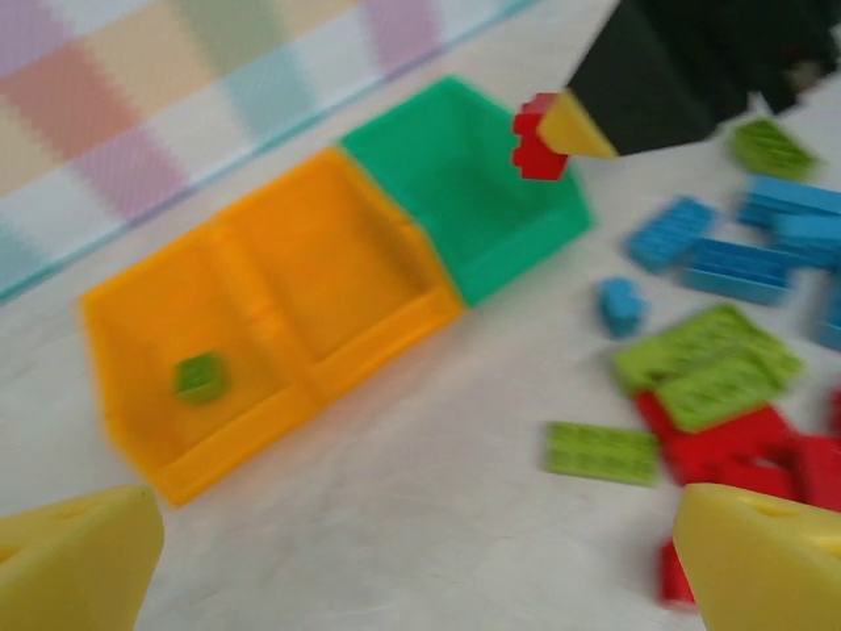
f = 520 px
Prompt: Does a leftward nudge carry the blue brick seen at (659, 243) away from the centre or toward the centre of the image?
Response: Toward the centre

Prompt: If the photo were read like a map with north at the top, which of the blue brick seen at (659, 243) or the small green brick seen at (611, 454) would be further south?
Response: The small green brick

